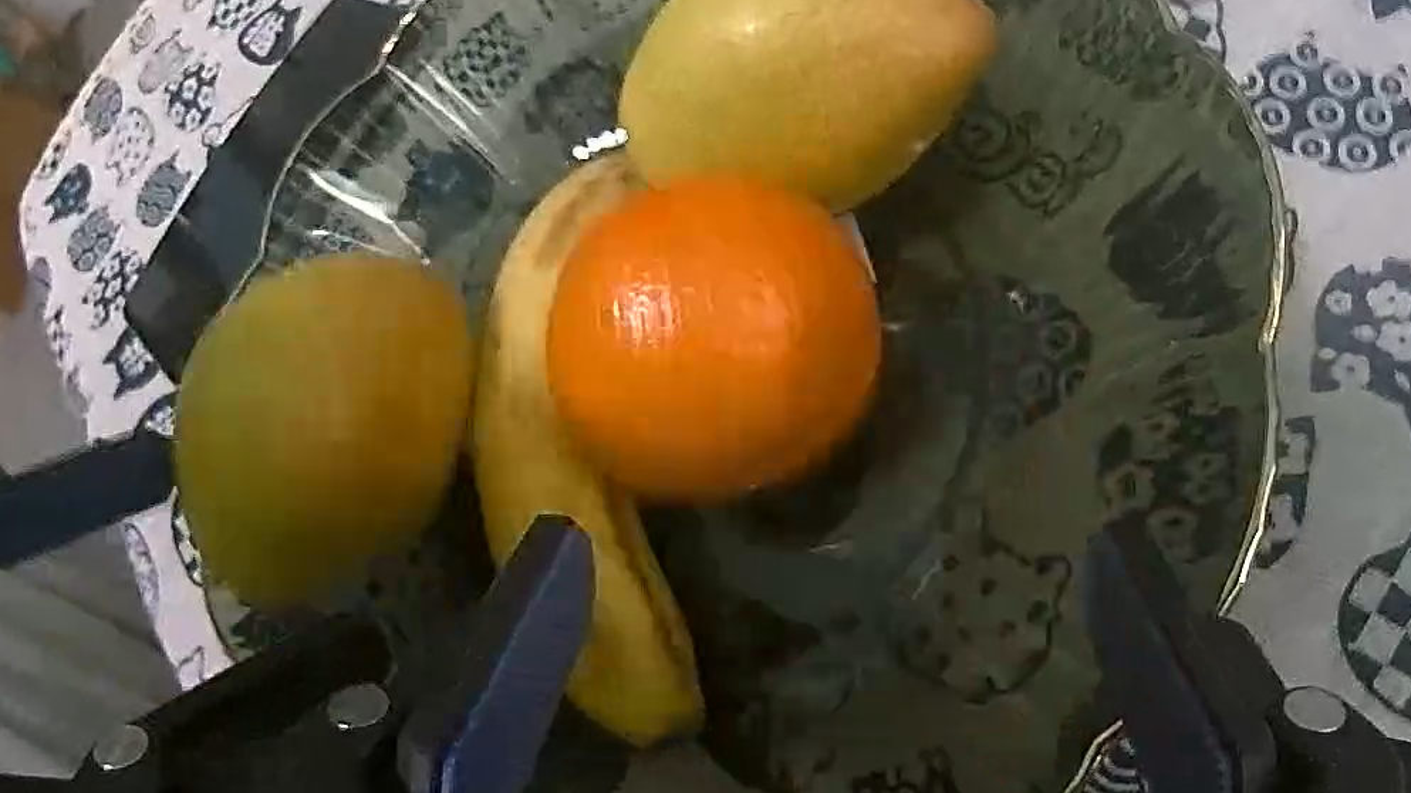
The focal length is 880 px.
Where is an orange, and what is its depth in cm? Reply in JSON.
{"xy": [714, 347], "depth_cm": 14.3}
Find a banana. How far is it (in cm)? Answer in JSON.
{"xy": [634, 681], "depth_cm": 15.5}
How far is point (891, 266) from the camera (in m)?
0.20
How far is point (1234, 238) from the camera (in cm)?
16.8
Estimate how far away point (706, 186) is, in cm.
15.3
